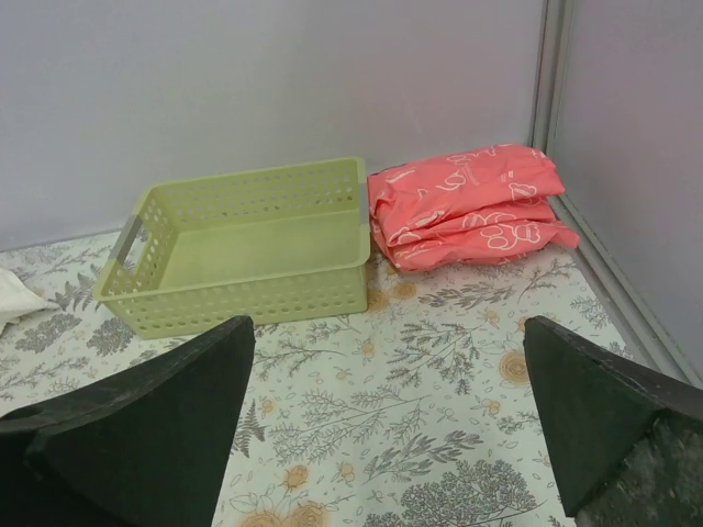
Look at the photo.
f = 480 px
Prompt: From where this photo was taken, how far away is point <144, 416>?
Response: 3.5in

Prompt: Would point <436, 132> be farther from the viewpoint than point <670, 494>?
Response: yep

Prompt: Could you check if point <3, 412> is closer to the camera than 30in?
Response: yep

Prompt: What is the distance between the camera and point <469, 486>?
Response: 15.2in

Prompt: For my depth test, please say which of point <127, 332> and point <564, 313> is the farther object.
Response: point <127, 332>

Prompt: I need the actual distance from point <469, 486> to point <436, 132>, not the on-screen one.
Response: 19.5in

